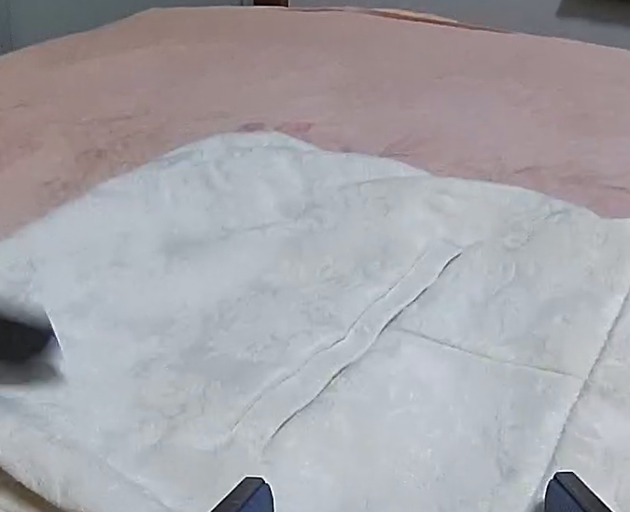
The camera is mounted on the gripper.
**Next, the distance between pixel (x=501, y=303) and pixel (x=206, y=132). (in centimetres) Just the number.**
32.0

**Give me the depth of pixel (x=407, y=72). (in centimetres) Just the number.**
59.4

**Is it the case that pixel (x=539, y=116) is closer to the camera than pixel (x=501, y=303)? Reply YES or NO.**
NO

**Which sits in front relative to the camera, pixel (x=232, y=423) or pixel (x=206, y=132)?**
pixel (x=232, y=423)

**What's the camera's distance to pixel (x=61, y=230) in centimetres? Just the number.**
27.3

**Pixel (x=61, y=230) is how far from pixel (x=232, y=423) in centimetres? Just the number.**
14.4

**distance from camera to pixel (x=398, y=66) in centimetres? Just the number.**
60.9

